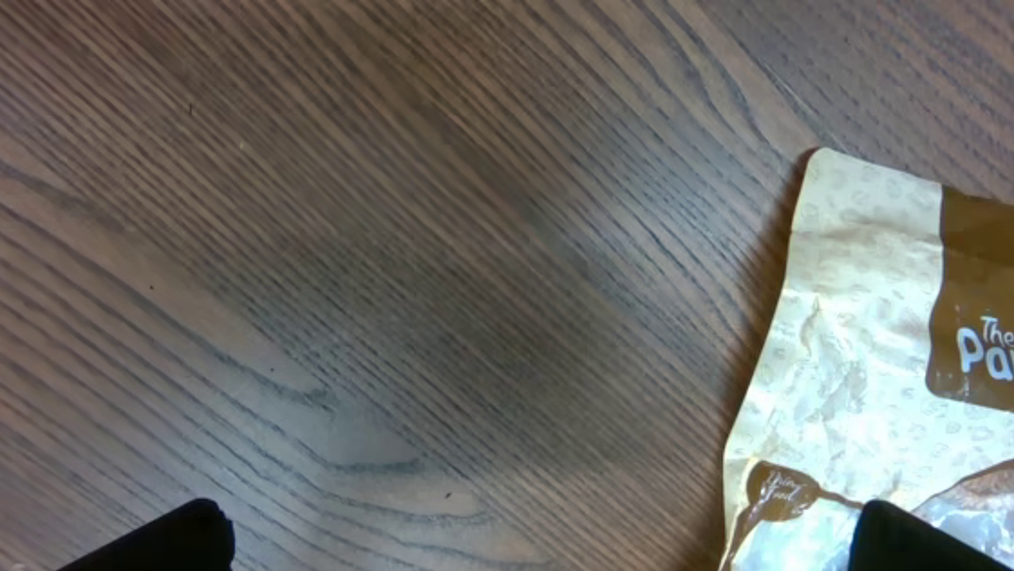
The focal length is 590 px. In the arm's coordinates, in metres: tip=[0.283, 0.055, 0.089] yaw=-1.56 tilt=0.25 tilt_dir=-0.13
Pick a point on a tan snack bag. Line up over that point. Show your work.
Tan snack bag: at (924, 405)
Where the gripper would land: (520, 365)
Gap right in the picture ~ 0.137 m
Gap up in the picture ~ -0.014 m
Picture right, in the arm's axes = (cos(yaw), sin(yaw)) = (cos(-1.56), sin(-1.56)) = (0.011, -1.000)
Picture up, in the arm's axes = (-sin(yaw), cos(yaw)) = (1.000, 0.011)
Move = gap right * picture right + gap up * picture up = 0.137 * (0.011, -1.000) + (-0.014) * (1.000, 0.011) = (-0.012, -0.137) m
Target = tip + move = (0.283, 0.055) + (-0.012, -0.137) = (0.271, -0.082) m
Distance to move = sqrt((-0.012)**2 + (-0.137)**2) = 0.138 m
Lined up to begin with (within 0.02 m)? 0.138 >= 0.02, so no
